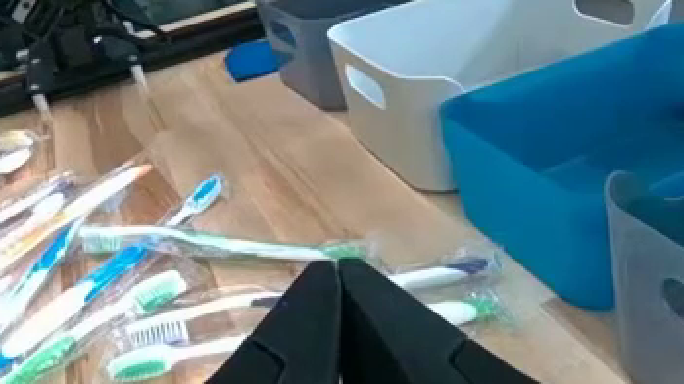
Can you tell how far pixel column 97, row 96 is from the camera? No need to be exact. Answer: 65cm or so.
Can you tell how far pixel column 130, row 24 is from the camera? No need to be exact. Answer: 75cm or so.
Can you tell how far pixel column 247, row 53 is from the camera? No need to be exact. Answer: 68cm or so.
Can you tell how far pixel column 649, row 355 is from the camera? No need to be exact. Answer: 25cm or so.
Can you tell how far pixel column 537, row 42 is from the camera? No need to be exact. Answer: 53cm or so.
Can you tell how far pixel column 416, row 91 is from the camera? No need to be exact. Answer: 36cm or so.
I'd like to know the distance between pixel column 416, row 91 and pixel column 649, row 355. No need to be exact. Answer: About 18cm, straight-line.
From this vantage point, how far off is pixel column 412, row 265? No need to be exact. Answer: I'd estimate 35cm.
